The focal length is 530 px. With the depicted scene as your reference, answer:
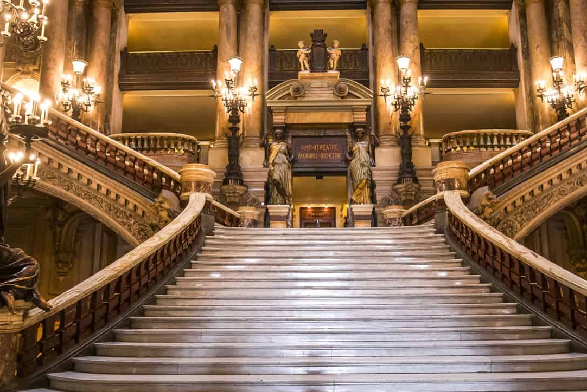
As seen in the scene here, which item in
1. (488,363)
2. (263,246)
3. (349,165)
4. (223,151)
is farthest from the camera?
(223,151)

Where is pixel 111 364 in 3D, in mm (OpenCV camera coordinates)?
(-1831, 1715, 5348)

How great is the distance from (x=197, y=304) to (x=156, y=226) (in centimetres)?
433

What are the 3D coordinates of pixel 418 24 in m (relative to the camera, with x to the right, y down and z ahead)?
(4.76, -6.47, 19.97)

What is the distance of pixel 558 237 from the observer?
1424 centimetres

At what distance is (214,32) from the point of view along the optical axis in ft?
72.3

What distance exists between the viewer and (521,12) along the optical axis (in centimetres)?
1817

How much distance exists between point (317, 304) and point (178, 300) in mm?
1915

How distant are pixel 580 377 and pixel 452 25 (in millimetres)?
18709

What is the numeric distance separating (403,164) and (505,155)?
2.61 metres

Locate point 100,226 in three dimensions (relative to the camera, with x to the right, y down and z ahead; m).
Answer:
(-5.31, 0.87, 14.79)

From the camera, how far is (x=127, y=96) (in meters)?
20.9

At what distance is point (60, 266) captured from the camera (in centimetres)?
1418

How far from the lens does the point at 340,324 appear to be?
628 cm

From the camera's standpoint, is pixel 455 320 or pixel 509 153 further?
pixel 509 153

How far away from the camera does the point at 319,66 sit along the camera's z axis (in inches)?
635

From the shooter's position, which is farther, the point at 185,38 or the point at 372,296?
the point at 185,38

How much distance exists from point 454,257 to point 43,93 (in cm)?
1355

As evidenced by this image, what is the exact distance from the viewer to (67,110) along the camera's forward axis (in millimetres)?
16165

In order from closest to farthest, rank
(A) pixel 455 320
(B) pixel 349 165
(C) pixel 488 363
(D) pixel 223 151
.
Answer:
(C) pixel 488 363
(A) pixel 455 320
(B) pixel 349 165
(D) pixel 223 151

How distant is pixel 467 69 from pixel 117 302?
51.7ft

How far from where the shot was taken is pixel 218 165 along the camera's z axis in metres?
16.1

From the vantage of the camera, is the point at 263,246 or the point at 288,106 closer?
the point at 263,246
